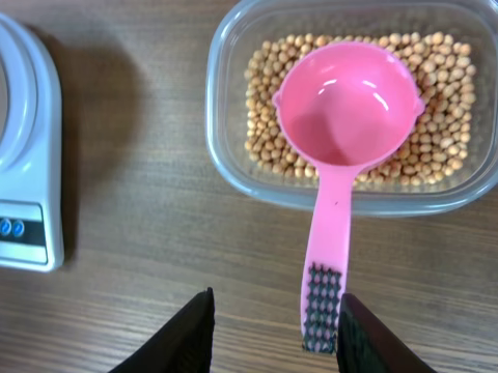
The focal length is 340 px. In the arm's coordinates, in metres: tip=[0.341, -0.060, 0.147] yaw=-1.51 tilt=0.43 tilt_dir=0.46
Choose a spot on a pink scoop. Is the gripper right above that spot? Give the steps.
Pink scoop: pixel (348, 103)
Where the gripper would land: (303, 250)
Gap right in the image ~ 0.022 m
Gap up in the image ~ 0.081 m
Image right, in the arm's axes = (cos(yaw), sin(yaw)) = (cos(-1.51), sin(-1.51)) = (0.061, -0.998)
Image up, in the arm's axes = (-sin(yaw), cos(yaw)) = (0.998, 0.061)
Move = gap right * image right + gap up * image up = 0.022 * (0.061, -0.998) + 0.081 * (0.998, 0.061) = (0.082, -0.017) m
Target = tip + move = (0.341, -0.060) + (0.082, -0.017) = (0.423, -0.077) m
Distance to move = sqrt(0.082**2 + (-0.017)**2) = 0.084 m
Lined up (within 0.02 m)? 0.084 >= 0.02, so no
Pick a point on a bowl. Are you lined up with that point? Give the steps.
Bowl: pixel (481, 22)
Where the gripper would land: (303, 250)
Gap right in the image ~ 0.086 m
Gap up in the image ~ 0.114 m
Image right, in the arm's axes = (cos(yaw), sin(yaw)) = (cos(-1.51), sin(-1.51)) = (0.061, -0.998)
Image up, in the arm's axes = (-sin(yaw), cos(yaw)) = (0.998, 0.061)
Move = gap right * image right + gap up * image up = 0.086 * (0.061, -0.998) + 0.114 * (0.998, 0.061) = (0.119, -0.079) m
Target = tip + move = (0.341, -0.060) + (0.119, -0.079) = (0.460, -0.139) m
Distance to move = sqrt(0.119**2 + (-0.079)**2) = 0.143 m
Lined up (within 0.02 m)? 0.143 >= 0.02, so no
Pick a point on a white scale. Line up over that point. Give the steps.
White scale: pixel (4, 201)
Where the gripper would land: (303, 250)
Gap right in the image ~ -0.264 m
Gap up in the image ~ 0.014 m
Image right, in the arm's axes = (cos(yaw), sin(yaw)) = (cos(-1.51), sin(-1.51)) = (0.061, -0.998)
Image up, in the arm's axes = (-sin(yaw), cos(yaw)) = (0.998, 0.061)
Move = gap right * image right + gap up * image up = -0.264 * (0.061, -0.998) + 0.014 * (0.998, 0.061) = (-0.002, 0.264) m
Target = tip + move = (0.341, -0.060) + (-0.002, 0.264) = (0.339, 0.204) m
Distance to move = sqrt((-0.002)**2 + 0.264**2) = 0.264 m
Lined up already (within 0.02 m)? 0.264 >= 0.02, so no
